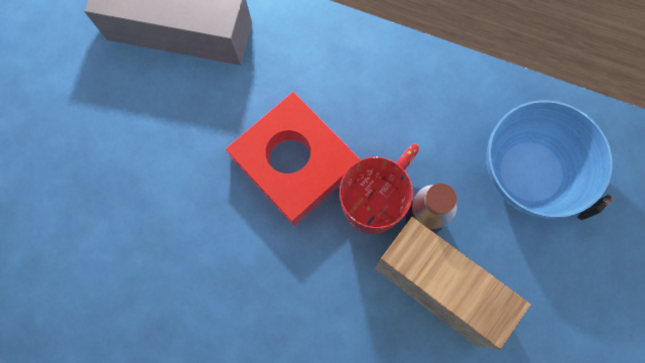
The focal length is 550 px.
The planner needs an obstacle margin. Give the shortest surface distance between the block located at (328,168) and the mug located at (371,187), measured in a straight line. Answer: 7 millimeters
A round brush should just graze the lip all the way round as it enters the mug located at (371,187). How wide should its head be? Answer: 76 millimeters
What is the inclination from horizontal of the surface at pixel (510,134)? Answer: 54 deg
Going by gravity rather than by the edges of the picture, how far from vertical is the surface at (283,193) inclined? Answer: 90 deg
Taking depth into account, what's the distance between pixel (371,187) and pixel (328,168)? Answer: 60 millimeters
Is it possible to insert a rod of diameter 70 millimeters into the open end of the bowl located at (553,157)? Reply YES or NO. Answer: YES
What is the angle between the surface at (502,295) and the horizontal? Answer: 0 deg
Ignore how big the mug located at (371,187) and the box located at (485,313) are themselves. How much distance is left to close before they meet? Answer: 7 millimeters
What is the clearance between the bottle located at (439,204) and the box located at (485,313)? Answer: 5 millimeters
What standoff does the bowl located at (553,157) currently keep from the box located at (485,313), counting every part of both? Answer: 88 millimeters
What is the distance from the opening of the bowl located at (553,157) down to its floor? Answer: 59 millimeters
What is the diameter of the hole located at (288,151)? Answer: 53 millimeters
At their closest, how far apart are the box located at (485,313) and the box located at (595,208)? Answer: 141 millimeters
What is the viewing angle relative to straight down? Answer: 15 deg
